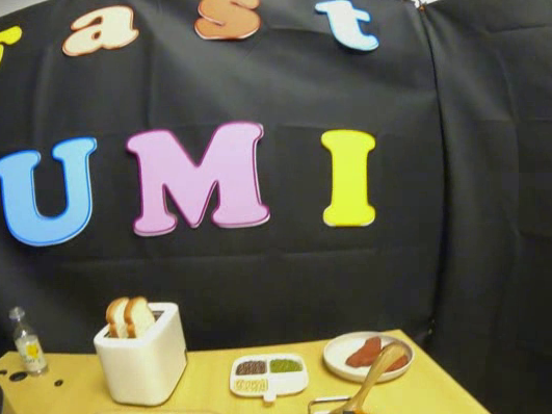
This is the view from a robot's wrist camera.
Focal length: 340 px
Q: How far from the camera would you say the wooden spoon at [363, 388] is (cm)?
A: 37.7 cm
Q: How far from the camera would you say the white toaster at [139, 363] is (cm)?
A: 49.5 cm
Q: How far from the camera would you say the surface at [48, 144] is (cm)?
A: 76.0 cm
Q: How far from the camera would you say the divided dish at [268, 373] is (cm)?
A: 62.4 cm
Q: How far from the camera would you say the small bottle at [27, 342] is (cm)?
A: 55.9 cm
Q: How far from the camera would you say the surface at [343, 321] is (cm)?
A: 96.4 cm
